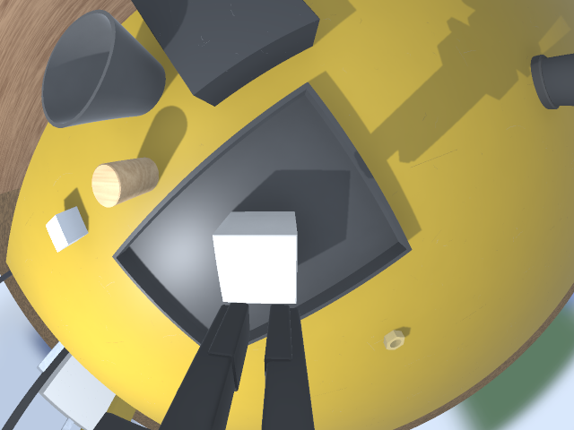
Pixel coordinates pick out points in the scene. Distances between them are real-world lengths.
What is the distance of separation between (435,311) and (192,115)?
37.3cm

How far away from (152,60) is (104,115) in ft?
0.207

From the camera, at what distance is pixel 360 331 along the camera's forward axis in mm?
252

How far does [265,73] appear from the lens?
17.1 cm

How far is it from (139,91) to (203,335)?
0.272m

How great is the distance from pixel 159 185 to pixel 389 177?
0.223 meters

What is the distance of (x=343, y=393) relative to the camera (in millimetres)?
302

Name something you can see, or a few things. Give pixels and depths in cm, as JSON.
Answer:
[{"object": "cylinder", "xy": [124, 180], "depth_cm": 14.2}, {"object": "cup", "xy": [119, 81], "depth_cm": 10.3}, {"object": "box", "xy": [228, 39], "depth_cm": 11.8}, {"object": "nut", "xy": [392, 337], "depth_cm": 24.5}, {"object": "tray", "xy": [268, 181], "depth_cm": 19.6}, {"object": "cube", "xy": [66, 228], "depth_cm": 18.0}]

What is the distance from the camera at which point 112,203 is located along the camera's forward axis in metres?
0.141

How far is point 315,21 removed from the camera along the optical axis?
115 mm

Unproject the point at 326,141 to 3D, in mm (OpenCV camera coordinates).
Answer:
(33, -63, 185)

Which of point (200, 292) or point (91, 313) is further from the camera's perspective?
point (91, 313)

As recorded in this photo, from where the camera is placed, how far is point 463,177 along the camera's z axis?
0.195 meters

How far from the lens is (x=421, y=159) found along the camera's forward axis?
0.191 meters

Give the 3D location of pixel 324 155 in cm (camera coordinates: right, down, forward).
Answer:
(3.2, -5.1, 18.9)

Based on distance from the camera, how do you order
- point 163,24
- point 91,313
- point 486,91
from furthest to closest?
1. point 91,313
2. point 486,91
3. point 163,24

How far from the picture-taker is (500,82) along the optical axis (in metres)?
0.158

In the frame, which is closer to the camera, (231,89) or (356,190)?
(231,89)
